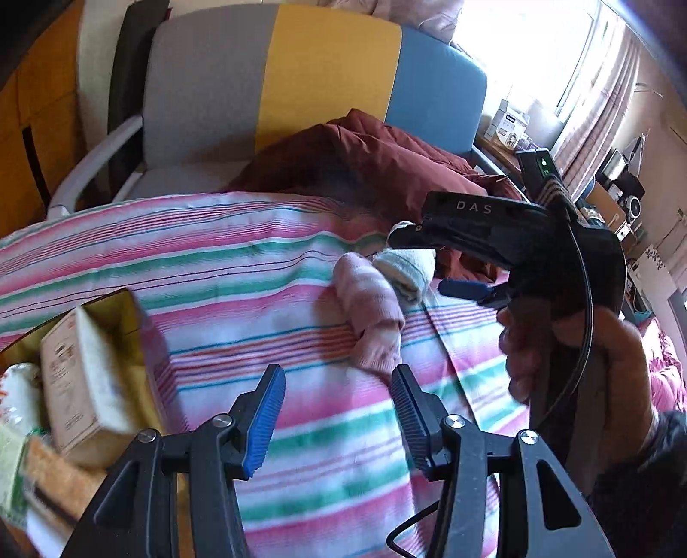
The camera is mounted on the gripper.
Input: what's the real distance pixel <404, 519> to the striped sheet near <214, 274>
Use mm.
Output: It's about 269 millimetres.
Input: How do the chair near <274, 81> and the striped sheet near <214, 274> compare, which is closer to the camera?
Output: That would be the striped sheet.
Input: The yellow bin near <124, 313> is less than 100 millimetres from camera, true?
Output: No.
Input: Estimate the camera's range to pixel <536, 189>. Use mm.
Output: 117 millimetres from the camera.
Input: Could you estimate how far the maroon jacket near <386, 163> is from the camera? Use mm.
Output: Approximately 275 millimetres.
